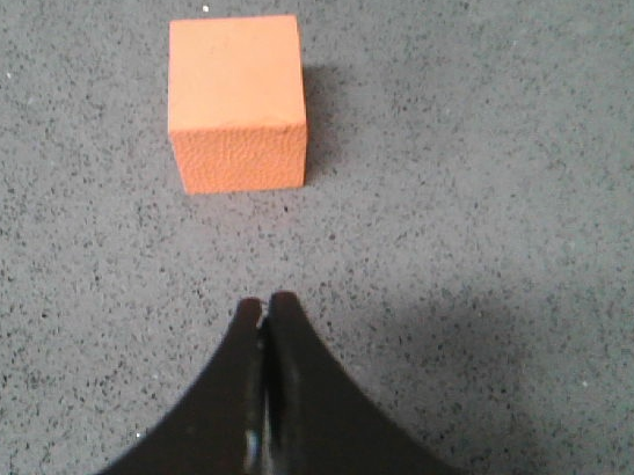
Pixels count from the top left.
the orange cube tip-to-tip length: 8.1 centimeters
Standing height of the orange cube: 5.8 centimeters
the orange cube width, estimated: 5.7 centimeters
